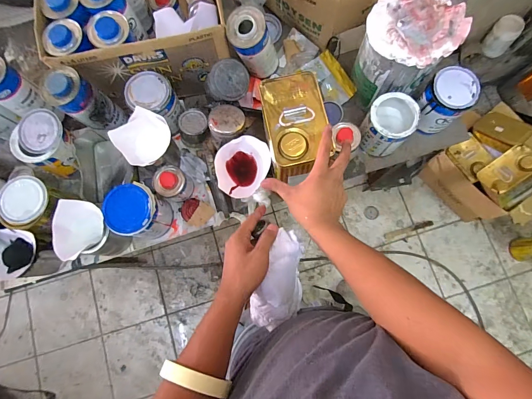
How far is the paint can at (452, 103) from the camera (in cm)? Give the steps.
Opposite edges: (416, 129), (478, 79)
True size ≈ 18.2 cm
Apparent size = sqrt((478 - 416)^2 + (129 - 79)^2) = 80 px
Focal length ≈ 300 px
Depth = focal length * true size / apparent size = 300 * 18.2 / 80 = 68.2 cm
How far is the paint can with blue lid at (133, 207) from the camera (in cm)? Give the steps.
Opposite edges: (101, 211), (173, 211)
True size ≈ 15.9 cm
Apparent size = 173 - 101 = 72 px
Depth = focal length * true size / apparent size = 300 * 15.9 / 72 = 66.2 cm
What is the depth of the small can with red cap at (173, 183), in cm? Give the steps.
Opposite edges: (152, 183), (193, 183)
True size ≈ 9.7 cm
Apparent size = 193 - 152 = 41 px
Depth = focal length * true size / apparent size = 300 * 9.7 / 41 = 71.0 cm
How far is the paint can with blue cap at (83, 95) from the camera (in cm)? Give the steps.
Opposite edges: (46, 73), (114, 128)
True size ≈ 19.5 cm
Apparent size = sqrt((114 - 46)^2 + (128 - 73)^2) = 87 px
Depth = focal length * true size / apparent size = 300 * 19.5 / 87 = 67.2 cm
